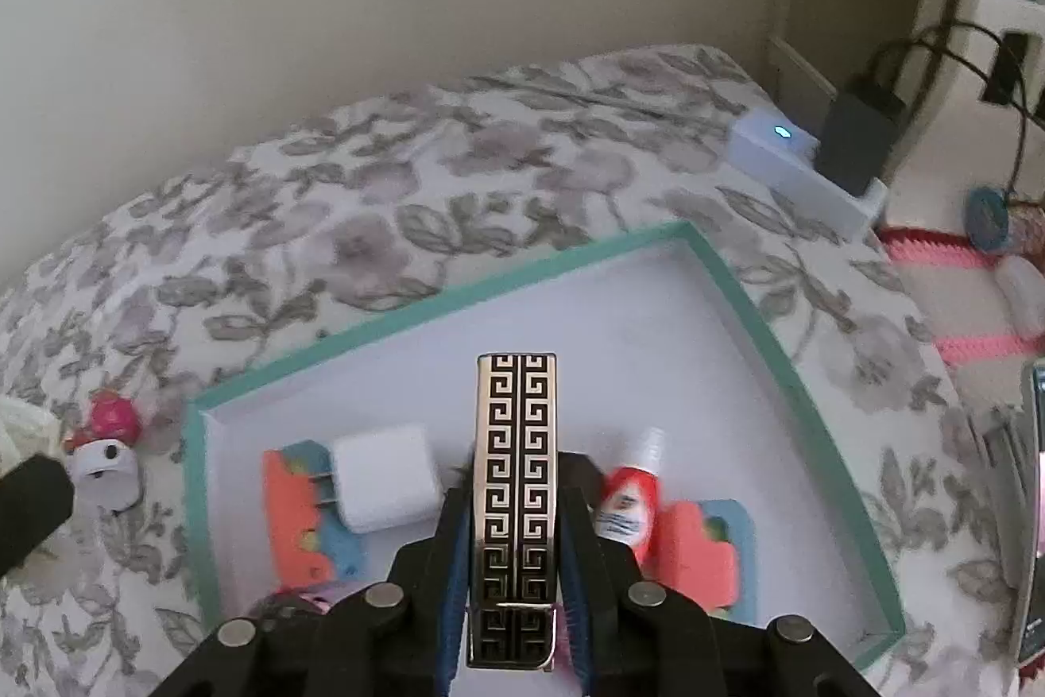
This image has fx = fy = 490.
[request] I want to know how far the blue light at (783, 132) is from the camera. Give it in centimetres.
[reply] 26.4 cm
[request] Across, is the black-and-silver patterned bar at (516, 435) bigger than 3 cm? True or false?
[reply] false
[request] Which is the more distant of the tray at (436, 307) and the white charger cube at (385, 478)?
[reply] the tray
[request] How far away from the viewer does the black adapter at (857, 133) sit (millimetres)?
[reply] 201 mm
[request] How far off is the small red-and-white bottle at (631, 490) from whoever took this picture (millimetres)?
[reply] 186 mm
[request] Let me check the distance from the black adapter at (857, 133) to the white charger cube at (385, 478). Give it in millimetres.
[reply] 308 mm
